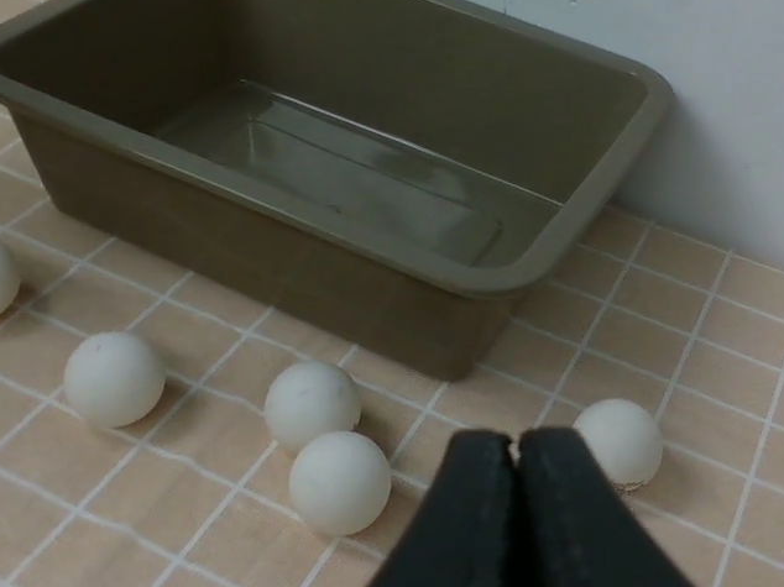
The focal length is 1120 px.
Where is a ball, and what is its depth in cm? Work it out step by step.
Position in the image: (341, 465)
Edges: (340, 431), (340, 536)
Size in pixels = 536 - 431 = 105 px
True size: about 4.0 cm
Distance = focal length * true size / size in pixels = 1120 * 4.0 / 105 = 42.7 cm
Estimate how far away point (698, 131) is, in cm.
62.3
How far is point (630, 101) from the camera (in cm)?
60.4
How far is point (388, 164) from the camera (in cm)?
65.9
